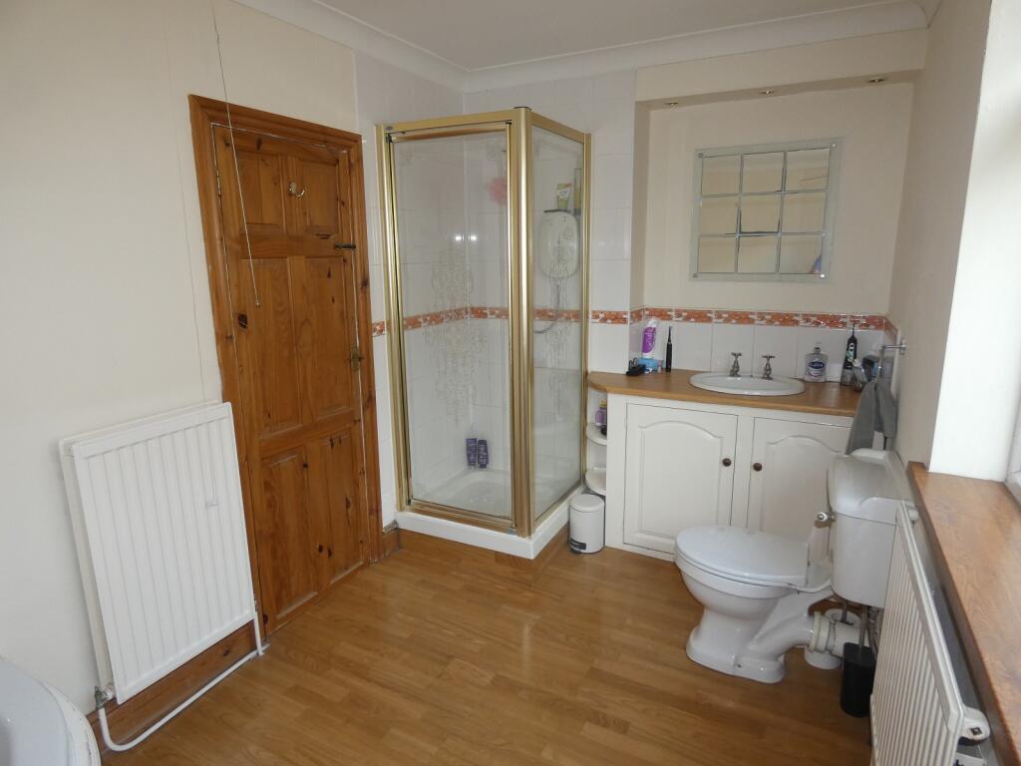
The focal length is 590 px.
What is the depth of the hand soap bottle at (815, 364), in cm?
287.5
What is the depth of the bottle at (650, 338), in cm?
321.2
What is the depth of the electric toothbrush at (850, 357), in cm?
279.9
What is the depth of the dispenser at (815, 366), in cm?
287.5
